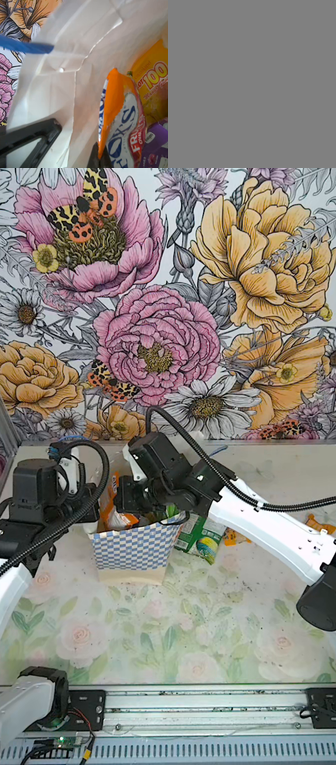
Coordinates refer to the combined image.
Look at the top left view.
Q: Depth estimate for the spot at pixel (x=6, y=106), please. I need it in inches. Answer in JSON.
A: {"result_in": 17.7}
Q: distance camera the spot at pixel (x=107, y=134)
I need it in inches. Answer in JSON.
A: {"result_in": 3.1}
Q: Guess how far the yellow mango packet at (x=161, y=82) is from the lens. I need it in inches. Answer in JSON.
A: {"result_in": 7.2}
